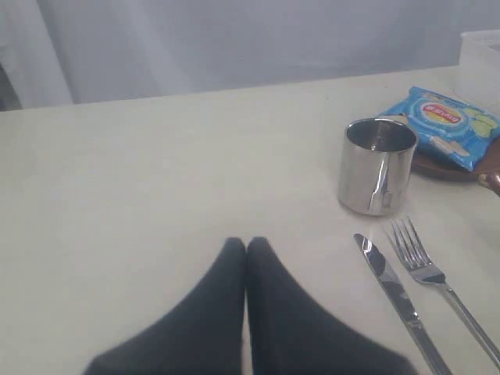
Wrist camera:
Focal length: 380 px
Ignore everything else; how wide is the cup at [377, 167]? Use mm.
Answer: 62 mm.
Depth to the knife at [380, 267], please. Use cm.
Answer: 33.3 cm.
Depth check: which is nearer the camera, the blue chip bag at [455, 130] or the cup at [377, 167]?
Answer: The cup.
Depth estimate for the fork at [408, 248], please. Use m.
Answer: 0.350 m.
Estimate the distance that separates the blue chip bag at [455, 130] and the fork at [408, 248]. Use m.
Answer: 0.184 m.
